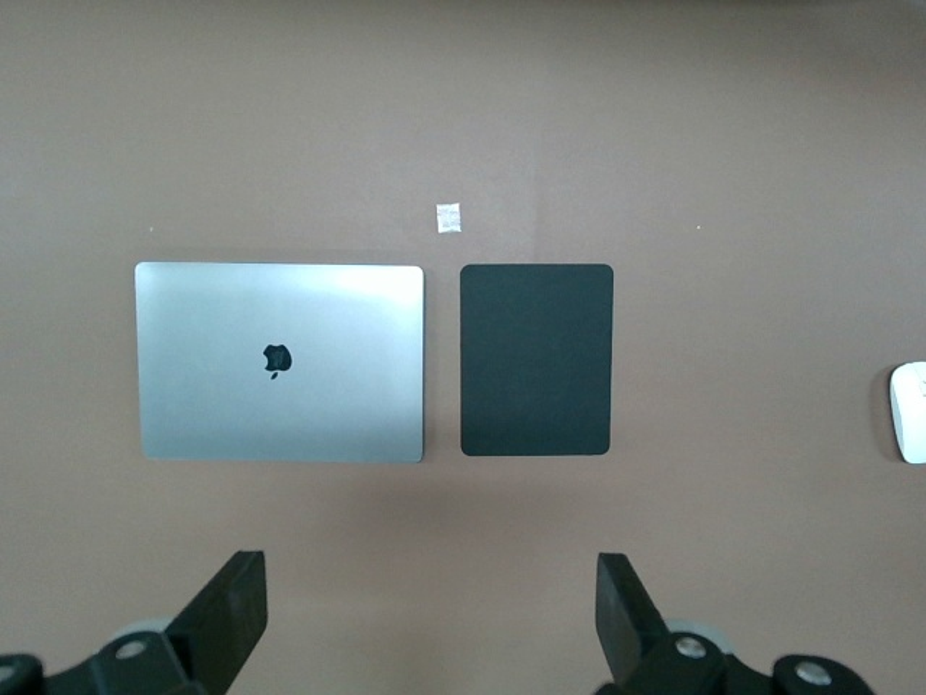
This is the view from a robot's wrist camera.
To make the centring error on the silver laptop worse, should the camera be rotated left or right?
Right

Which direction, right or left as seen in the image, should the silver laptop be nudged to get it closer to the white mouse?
Right

